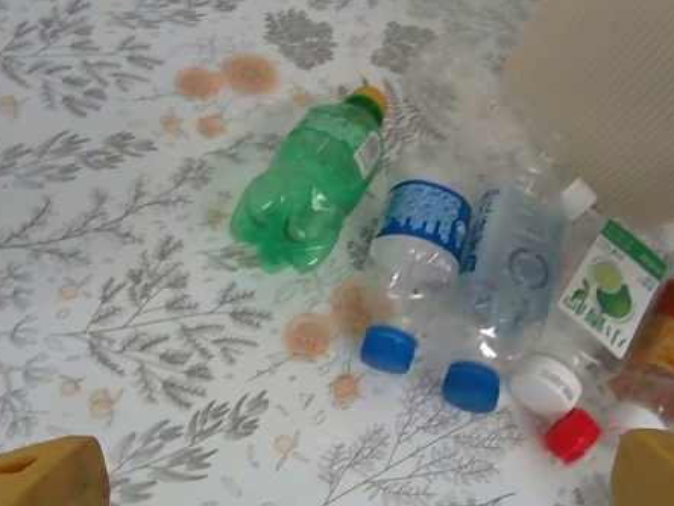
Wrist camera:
I'd like the distance from the camera to the blue-labelled bottle at (422, 222). (Unit: millimetres)
Depth: 357 millimetres.

Say which is more distant from the camera: the spot at (618, 310) or the spot at (202, 445).
That would be the spot at (618, 310).

Please report the distance between the lens and the spot at (488, 462). (Unit: millimetres)
The camera is 362 millimetres from the spot at (488, 462).

If I'm looking through this camera, how far away is the spot at (574, 274)? (Unit: millimetres)
Close to 389 millimetres.

camera to the spot at (659, 344) distance pls
(Unit: millimetres)
I'd estimate 373 millimetres.

